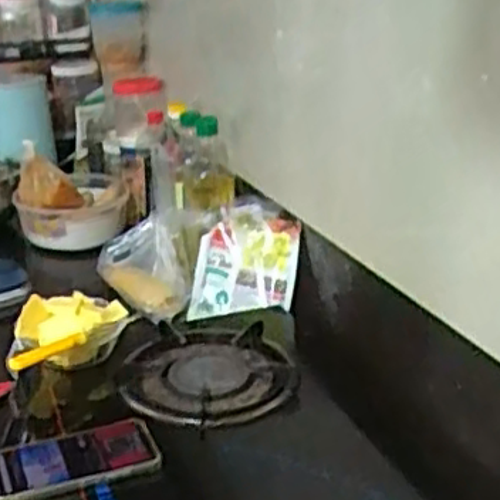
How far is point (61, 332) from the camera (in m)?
0.97
